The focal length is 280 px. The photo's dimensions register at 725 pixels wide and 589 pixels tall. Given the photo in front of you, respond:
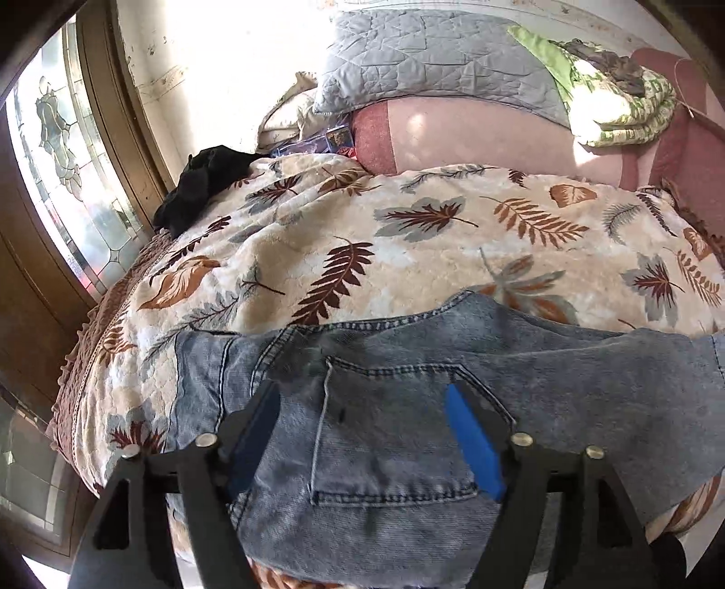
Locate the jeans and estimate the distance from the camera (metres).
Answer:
[543,385], 0.174 metres

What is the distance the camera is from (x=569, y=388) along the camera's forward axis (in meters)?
0.162

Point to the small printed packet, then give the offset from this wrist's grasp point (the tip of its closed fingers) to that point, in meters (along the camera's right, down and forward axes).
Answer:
(339,135), offset (-0.053, -0.457, 0.437)

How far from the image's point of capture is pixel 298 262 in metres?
0.352

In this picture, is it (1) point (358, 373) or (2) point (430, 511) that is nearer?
(2) point (430, 511)

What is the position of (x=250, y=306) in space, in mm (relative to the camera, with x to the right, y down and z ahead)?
(-120, -6, 284)

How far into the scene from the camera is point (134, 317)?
339 millimetres

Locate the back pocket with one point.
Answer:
[399, 435]

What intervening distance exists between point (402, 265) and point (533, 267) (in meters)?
0.165

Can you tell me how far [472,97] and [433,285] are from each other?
0.518 metres

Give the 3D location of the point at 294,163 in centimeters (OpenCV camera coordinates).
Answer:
(-15.9, -35.5, 58.2)

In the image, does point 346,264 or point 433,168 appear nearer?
point 346,264

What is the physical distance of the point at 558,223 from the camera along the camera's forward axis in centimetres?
33.8

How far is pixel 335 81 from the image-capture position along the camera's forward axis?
466 millimetres

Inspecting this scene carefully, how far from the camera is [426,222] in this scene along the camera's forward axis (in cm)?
38.5

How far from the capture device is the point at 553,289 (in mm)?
264

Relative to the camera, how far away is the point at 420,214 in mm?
407

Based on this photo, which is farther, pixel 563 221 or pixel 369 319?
pixel 563 221

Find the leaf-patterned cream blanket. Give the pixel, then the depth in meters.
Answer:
[408,253], 0.339 meters

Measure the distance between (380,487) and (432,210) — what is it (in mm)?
386

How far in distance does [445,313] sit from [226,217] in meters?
0.503
